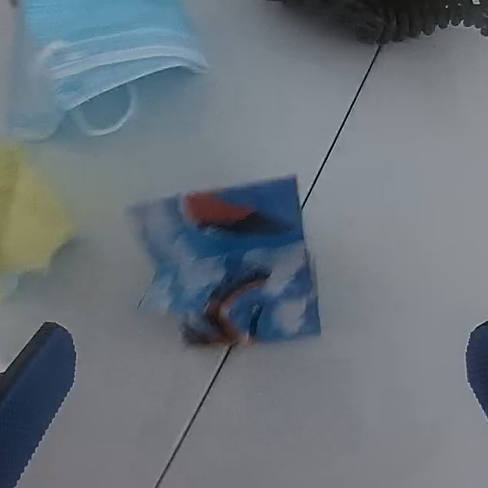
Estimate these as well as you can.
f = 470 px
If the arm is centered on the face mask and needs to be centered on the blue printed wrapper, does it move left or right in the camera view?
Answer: right
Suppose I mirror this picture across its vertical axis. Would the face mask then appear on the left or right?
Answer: right
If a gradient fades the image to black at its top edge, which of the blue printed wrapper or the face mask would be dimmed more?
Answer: the face mask
